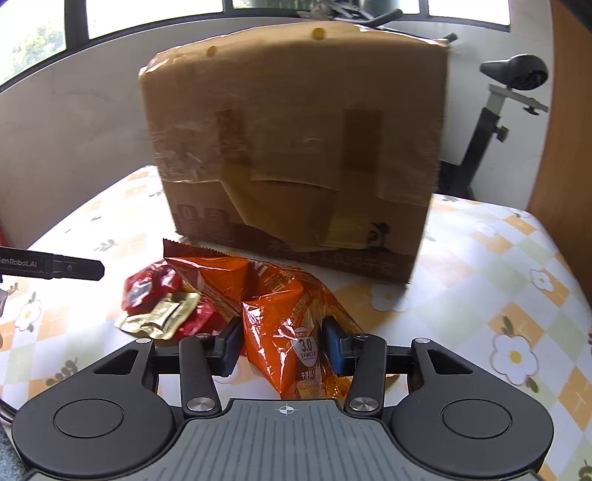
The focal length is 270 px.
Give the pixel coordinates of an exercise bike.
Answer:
(510,93)

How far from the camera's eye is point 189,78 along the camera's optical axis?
0.204 m

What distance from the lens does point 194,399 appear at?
0.062m

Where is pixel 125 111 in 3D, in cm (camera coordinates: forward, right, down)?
(90.0, -66.3, -63.8)

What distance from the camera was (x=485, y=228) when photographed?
33.5 centimetres

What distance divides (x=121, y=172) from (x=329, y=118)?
1.174 m

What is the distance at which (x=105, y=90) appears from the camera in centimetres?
80.1

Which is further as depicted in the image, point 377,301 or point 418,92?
point 377,301

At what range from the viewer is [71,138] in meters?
0.832

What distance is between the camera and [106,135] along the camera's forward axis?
91.5 centimetres

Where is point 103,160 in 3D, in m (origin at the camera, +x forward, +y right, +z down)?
(0.965, -0.783, -0.449)

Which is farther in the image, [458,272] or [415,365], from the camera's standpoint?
[458,272]

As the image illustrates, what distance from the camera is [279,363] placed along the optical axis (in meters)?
0.110

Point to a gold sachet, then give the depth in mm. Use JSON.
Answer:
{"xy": [162, 314], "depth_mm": 248}

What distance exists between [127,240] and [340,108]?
33.6 cm

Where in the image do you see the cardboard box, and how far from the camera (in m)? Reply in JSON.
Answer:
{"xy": [296, 147], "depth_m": 0.216}

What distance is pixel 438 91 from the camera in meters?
0.147

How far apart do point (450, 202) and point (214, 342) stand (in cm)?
43.4

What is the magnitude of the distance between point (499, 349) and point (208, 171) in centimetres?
32.8

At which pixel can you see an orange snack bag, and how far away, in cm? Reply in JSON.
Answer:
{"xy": [281, 295], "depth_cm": 13.5}

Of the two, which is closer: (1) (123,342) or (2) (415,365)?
(2) (415,365)
